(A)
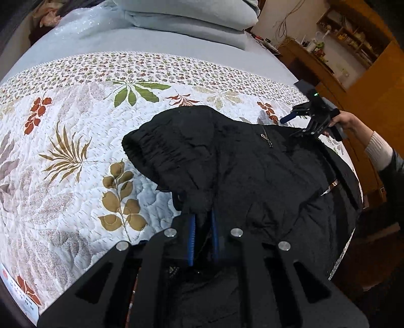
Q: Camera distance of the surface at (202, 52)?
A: Seen from the camera, the surface at (202, 52) lies at a depth of 47.2 cm.
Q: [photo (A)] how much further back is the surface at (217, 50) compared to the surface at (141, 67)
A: The distance from the camera to the surface at (217, 50) exceeds that to the surface at (141, 67) by 22.9 cm.
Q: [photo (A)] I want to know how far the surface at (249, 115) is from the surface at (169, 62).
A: Measured in 3D, the distance from the surface at (249, 115) to the surface at (169, 62) is 27.0 cm.
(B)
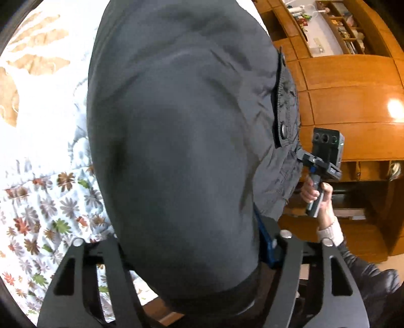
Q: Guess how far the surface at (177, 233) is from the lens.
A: The depth at the surface at (177, 233) is 5.5 cm.
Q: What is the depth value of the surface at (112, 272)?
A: In this image, the depth of the surface at (112, 272) is roughly 4.5 cm.
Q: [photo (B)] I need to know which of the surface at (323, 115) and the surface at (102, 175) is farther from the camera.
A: Comparing how far the surface at (323, 115) and the surface at (102, 175) are from the camera, the farther is the surface at (323, 115).
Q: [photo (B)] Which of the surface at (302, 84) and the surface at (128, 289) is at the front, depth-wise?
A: Between the surface at (302, 84) and the surface at (128, 289), the one that comes first in depth is the surface at (128, 289).
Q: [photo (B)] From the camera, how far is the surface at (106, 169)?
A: The depth at the surface at (106, 169) is 6.0 cm.
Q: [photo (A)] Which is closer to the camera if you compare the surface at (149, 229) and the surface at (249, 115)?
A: Of the surface at (149, 229) and the surface at (249, 115), the one in front from the camera's view is the surface at (149, 229).
